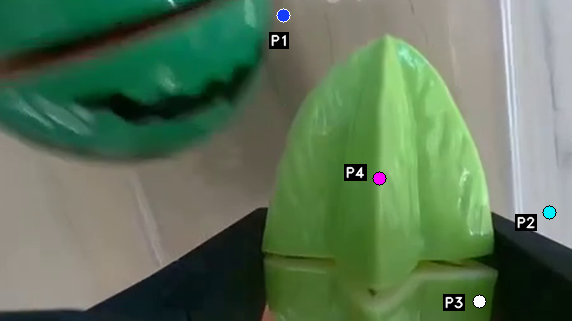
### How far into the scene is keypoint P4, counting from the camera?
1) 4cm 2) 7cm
2)

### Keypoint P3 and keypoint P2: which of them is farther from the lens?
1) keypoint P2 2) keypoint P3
1)

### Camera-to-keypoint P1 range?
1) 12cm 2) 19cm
1)

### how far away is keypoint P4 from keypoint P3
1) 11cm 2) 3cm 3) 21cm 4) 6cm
2)

